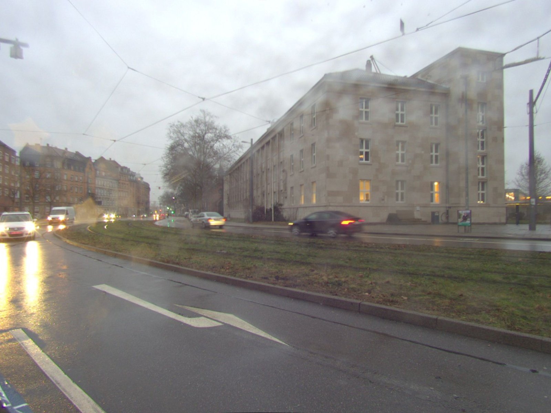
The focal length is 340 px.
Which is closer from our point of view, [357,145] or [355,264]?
[355,264]

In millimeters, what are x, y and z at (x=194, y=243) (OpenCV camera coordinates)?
(-3677, 1628, 15426)

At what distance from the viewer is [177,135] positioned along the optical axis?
51.9m

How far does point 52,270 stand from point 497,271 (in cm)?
1081

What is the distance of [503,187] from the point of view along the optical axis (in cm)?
3224

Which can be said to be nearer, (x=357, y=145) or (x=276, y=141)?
(x=357, y=145)

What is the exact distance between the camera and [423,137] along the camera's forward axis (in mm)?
31909

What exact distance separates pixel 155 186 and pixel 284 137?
28646 millimetres

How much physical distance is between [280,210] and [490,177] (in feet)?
66.0

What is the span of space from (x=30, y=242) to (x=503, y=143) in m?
37.8

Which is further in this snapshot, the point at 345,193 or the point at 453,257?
the point at 345,193

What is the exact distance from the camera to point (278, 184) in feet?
144

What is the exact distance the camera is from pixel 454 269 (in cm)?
811

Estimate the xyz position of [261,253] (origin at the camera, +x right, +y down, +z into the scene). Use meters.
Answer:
(-0.46, 1.52, 11.37)

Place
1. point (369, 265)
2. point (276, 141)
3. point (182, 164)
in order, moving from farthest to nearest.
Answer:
point (182, 164) > point (276, 141) > point (369, 265)

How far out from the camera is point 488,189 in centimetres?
3191

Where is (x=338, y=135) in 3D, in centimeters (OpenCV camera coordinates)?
(533, -588, 2958)

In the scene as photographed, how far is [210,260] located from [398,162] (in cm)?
2806

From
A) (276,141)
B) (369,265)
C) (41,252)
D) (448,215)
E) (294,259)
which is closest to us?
(369,265)

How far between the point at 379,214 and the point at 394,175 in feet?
12.4

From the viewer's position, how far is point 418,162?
31.6 meters

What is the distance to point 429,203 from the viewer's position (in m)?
31.8

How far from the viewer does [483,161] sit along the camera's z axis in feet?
111
